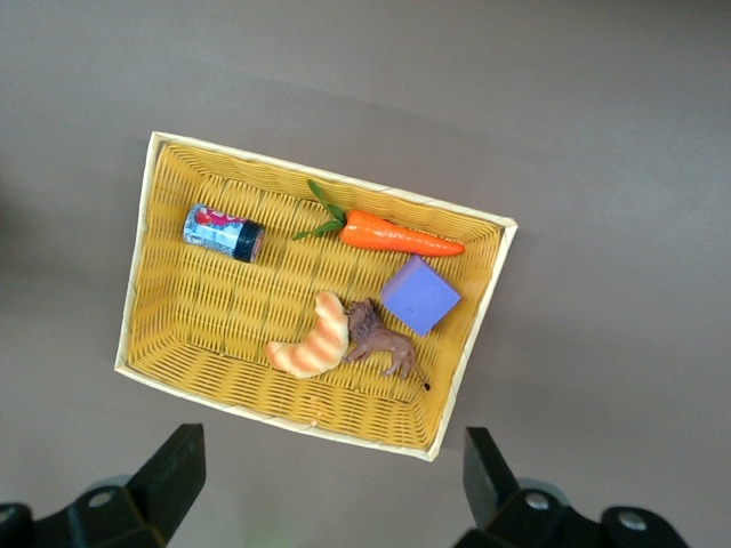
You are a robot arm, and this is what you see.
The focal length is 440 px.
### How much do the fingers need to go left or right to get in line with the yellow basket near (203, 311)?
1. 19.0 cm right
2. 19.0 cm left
2

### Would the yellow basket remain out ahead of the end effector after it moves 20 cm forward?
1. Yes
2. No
1

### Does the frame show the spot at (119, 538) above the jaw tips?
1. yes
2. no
2

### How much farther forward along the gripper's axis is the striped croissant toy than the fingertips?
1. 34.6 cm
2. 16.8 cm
1

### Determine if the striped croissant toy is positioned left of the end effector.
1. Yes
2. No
1

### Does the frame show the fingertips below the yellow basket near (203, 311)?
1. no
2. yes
2

